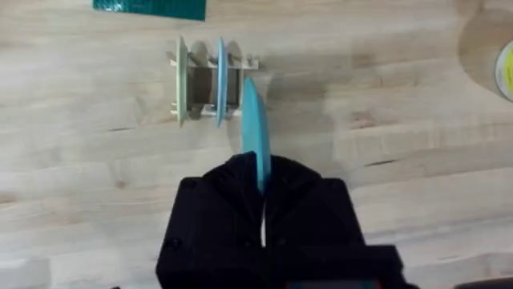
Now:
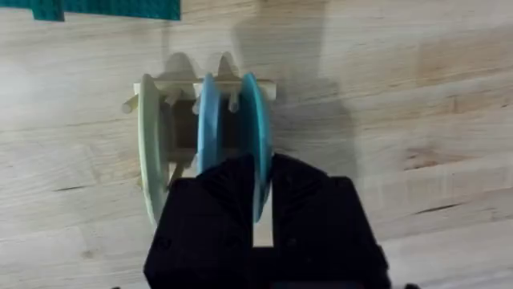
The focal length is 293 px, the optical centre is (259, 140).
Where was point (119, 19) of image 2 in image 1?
[169, 20]
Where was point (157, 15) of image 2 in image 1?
[192, 16]
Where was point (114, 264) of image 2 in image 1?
[138, 194]
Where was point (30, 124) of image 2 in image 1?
[103, 81]
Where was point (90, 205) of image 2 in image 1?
[130, 143]
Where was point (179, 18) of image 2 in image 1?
[204, 20]
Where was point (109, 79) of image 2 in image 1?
[157, 55]
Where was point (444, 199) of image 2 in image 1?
[385, 155]
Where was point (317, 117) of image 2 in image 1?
[288, 86]
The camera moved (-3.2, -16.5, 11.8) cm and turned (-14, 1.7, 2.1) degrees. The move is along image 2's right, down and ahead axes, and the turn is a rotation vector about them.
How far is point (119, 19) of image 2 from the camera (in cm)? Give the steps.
In image 1: (169, 20)
Lens distortion: small
Corrected for the turn = (169, 20) rotated by (14, -1.7, -2.1) degrees = (139, -73)
Parallax in y = -73 - 19 = -92 px
Pixels from centre = -73 - 140 = -213 px
Depth = (focal length * move down - pixels from centre * move ahead) / parallax = (293 * (-16.5) - (-213) * 11.8) / (-92) = (-4834.5 - (-2513.4)) / (-92) = -2321.1 / (-92) = 25.2 cm
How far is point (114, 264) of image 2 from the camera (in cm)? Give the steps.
In image 1: (138, 194)
Lens distortion: small
Corrected for the turn = (138, 194) rotated by (14, -1.7, -2.1) degrees = (131, 127)
Parallax in y = 127 - 264 = -137 px
Pixels from centre = 127 - 140 = -13 px
Depth = (focal length * move down - pixels from centre * move ahead) / parallax = (293 * (-16.5) - (-13) * 11.8) / (-137) = (-4834.5 - (-153.4)) / (-137) = -4681.1 / (-137) = 34.2 cm
